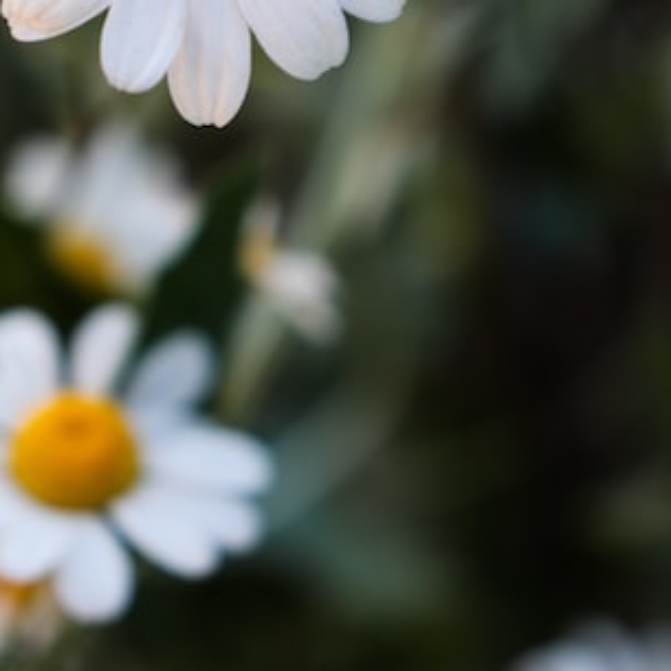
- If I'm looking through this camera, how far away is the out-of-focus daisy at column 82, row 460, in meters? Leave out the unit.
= 0.287
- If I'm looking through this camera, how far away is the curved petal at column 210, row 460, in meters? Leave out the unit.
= 0.293
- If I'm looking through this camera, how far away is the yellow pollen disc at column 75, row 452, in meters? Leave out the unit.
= 0.287
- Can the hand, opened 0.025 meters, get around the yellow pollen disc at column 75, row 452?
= Yes
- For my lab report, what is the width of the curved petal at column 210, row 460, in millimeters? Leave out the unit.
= 6
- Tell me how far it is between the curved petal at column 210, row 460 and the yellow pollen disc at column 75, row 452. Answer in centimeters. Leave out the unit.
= 1.3
